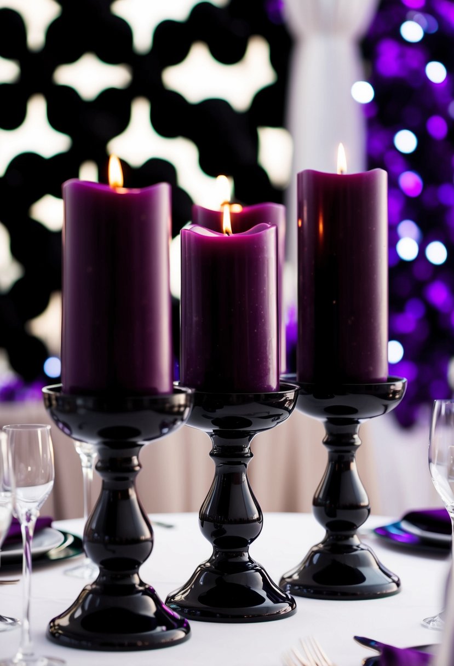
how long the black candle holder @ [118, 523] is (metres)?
0.194 m
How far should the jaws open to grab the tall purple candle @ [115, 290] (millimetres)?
81 mm
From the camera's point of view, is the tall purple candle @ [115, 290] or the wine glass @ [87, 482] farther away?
The wine glass
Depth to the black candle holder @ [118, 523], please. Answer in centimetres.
100.0 cm
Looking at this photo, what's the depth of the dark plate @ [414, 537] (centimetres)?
132.0 cm
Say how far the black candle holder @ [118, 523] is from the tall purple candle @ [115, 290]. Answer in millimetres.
181 mm
